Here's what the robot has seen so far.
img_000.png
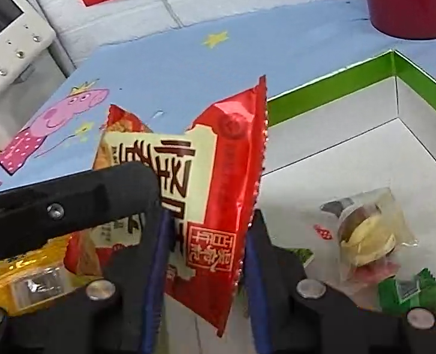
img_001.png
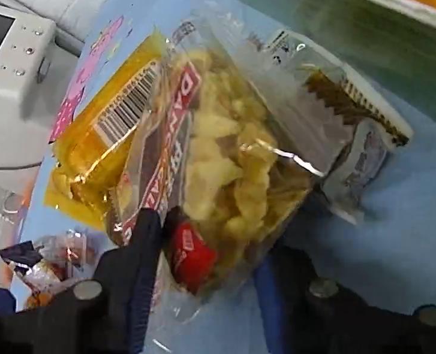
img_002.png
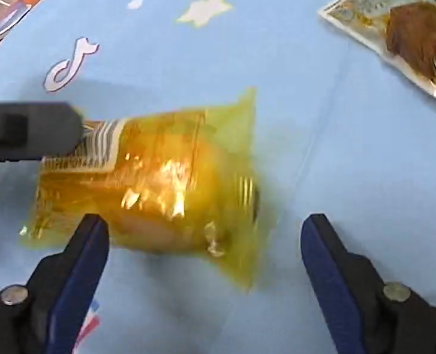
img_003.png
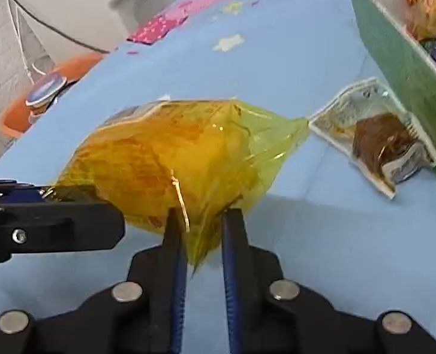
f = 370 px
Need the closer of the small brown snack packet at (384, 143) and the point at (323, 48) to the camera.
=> The small brown snack packet at (384, 143).
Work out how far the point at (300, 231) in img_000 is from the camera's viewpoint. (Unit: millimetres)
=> 257 mm.
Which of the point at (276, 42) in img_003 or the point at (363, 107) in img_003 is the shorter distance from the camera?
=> The point at (363, 107) in img_003.
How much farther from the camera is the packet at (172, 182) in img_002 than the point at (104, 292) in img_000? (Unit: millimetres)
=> 34 mm.
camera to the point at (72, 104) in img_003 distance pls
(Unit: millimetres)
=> 462 mm.
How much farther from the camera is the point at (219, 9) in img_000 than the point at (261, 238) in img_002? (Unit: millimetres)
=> 428 mm.
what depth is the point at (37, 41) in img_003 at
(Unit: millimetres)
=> 963 mm.
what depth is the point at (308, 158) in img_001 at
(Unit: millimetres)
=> 99 mm.
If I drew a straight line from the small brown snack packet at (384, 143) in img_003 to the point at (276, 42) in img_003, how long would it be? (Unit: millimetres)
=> 218 mm.
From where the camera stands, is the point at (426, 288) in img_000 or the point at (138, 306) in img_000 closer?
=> The point at (138, 306) in img_000.
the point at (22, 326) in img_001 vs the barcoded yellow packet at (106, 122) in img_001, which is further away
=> The barcoded yellow packet at (106, 122) in img_001.
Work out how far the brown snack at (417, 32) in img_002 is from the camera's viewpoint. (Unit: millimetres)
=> 126 mm.
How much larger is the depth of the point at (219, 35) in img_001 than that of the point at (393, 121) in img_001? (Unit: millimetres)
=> 22 mm.
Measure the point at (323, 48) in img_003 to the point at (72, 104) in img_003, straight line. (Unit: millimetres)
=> 329 mm.
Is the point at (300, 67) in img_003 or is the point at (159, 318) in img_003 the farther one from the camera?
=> The point at (300, 67) in img_003.
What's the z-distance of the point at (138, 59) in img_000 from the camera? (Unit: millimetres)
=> 586 mm.
